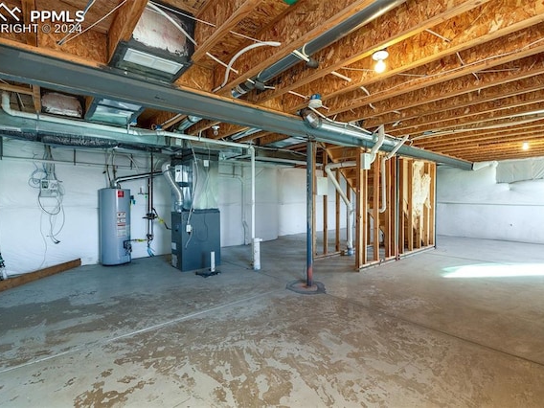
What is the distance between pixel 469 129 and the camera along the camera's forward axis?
4203 millimetres

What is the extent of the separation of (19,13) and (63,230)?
3.83 meters

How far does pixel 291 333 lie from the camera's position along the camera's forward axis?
8.24 ft

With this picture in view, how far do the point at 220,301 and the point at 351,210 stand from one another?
137 inches

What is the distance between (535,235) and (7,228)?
11.3 metres

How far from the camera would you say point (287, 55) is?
6.47 ft

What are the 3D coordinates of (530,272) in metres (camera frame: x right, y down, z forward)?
(4.15, 1.10, 4.57)

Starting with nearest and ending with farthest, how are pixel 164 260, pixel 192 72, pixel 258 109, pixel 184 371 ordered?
1. pixel 184 371
2. pixel 192 72
3. pixel 258 109
4. pixel 164 260

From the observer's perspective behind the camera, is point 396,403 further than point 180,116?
No

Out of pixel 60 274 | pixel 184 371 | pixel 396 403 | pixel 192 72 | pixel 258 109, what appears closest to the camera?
pixel 396 403

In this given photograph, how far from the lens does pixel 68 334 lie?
2.50 meters

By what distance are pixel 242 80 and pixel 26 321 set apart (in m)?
3.09

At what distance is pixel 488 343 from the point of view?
237 cm

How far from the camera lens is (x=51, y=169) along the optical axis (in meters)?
4.55

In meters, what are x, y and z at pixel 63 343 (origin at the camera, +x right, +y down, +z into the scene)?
(-1.74, 1.16, 2.36)

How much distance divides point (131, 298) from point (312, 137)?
9.86 ft

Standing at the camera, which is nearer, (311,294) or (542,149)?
(311,294)

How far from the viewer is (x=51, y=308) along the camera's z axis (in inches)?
121

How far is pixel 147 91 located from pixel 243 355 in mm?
2197

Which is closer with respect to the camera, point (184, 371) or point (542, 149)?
point (184, 371)

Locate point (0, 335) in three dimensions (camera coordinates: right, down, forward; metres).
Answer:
(-2.39, 1.16, 2.48)

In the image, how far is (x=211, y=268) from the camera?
14.9ft

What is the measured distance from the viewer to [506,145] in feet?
18.8
